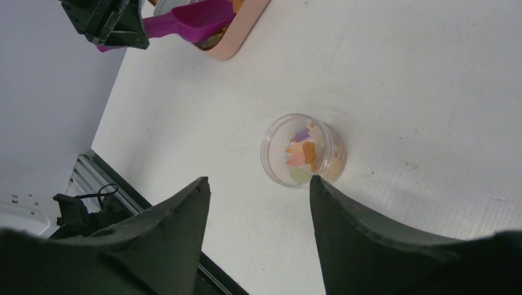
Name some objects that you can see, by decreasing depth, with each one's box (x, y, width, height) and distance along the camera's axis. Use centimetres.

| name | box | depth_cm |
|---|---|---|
| pink plastic container | [196, 0, 74, 61] | 42.1 |
| clear plastic jar | [261, 114, 86, 74] | 36.8 |
| orange block | [285, 140, 22, 14] | 35.1 |
| purple block | [294, 128, 16, 15] | 35.0 |
| orange block | [303, 141, 13, 23] | 33.2 |

